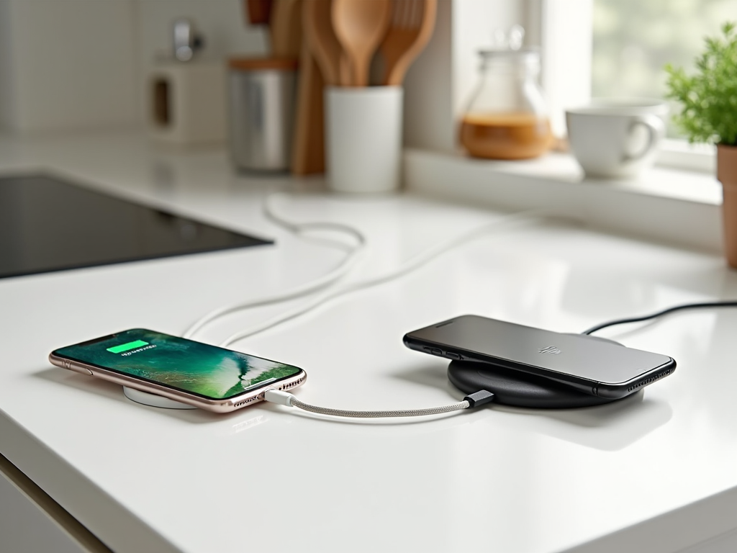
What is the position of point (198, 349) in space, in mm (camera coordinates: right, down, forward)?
(-124, 53, 681)

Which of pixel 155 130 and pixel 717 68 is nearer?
pixel 717 68

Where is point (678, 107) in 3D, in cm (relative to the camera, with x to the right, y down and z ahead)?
(48, -26, 146)

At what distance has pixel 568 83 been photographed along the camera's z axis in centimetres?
158

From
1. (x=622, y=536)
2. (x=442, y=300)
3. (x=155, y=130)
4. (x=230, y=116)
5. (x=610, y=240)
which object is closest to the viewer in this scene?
(x=622, y=536)

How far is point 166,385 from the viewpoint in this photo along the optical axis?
0.61 metres

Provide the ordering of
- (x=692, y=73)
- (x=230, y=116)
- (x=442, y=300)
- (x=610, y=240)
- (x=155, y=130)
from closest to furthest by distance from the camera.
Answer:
(x=442, y=300) < (x=610, y=240) < (x=692, y=73) < (x=230, y=116) < (x=155, y=130)

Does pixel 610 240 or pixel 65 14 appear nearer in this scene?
pixel 610 240

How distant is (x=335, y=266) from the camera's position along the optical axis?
1.03 metres

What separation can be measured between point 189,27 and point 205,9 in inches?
7.6

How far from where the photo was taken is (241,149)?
1690 mm

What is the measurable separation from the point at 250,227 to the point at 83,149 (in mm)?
976

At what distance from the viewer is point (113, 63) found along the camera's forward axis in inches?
98.0

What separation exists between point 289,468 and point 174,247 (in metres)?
0.61

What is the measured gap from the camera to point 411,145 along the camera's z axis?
163cm

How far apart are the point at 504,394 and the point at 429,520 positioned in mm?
162

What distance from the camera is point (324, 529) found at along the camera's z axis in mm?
469

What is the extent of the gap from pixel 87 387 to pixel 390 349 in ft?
0.77

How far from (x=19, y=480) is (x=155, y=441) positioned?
4.9 inches

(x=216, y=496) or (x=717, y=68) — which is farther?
(x=717, y=68)

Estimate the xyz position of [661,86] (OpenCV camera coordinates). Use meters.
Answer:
(0.46, -0.29, 1.45)

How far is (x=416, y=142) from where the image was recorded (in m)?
1.61

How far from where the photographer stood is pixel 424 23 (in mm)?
1444
